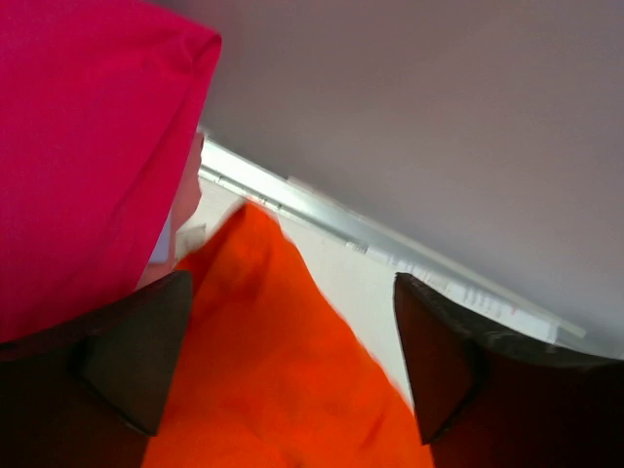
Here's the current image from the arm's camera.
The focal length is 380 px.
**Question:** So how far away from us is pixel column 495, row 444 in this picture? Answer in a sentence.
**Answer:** The picture puts pixel column 495, row 444 at a depth of 0.072 m.

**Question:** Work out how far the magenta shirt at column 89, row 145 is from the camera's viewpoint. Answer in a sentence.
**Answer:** The picture puts the magenta shirt at column 89, row 145 at a depth of 0.144 m.

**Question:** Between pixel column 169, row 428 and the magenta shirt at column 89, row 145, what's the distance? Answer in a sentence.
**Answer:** As the crow flies, pixel column 169, row 428 to the magenta shirt at column 89, row 145 is 0.180 m.

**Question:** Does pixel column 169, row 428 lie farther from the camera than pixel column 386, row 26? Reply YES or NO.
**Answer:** YES

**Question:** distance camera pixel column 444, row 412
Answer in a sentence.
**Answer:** Pixel column 444, row 412 has a depth from the camera of 0.095 m.

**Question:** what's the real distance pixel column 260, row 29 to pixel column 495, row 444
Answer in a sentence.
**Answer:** distance from pixel column 260, row 29 to pixel column 495, row 444 is roughly 0.200 m

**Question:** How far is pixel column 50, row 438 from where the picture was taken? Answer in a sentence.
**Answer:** The estimated depth of pixel column 50, row 438 from the camera is 0.072 m.

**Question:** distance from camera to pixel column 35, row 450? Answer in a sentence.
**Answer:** The z-distance from the camera to pixel column 35, row 450 is 0.070 m.

